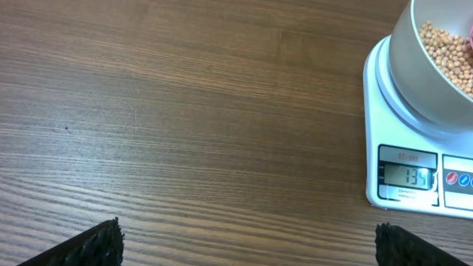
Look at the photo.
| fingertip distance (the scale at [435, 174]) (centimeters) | 26.1 |
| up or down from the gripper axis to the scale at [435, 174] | down |
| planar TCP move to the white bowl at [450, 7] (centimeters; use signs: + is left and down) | -21.6, -7.2 |
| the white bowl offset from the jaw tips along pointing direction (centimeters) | 26.6 |
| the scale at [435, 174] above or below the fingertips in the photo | above |
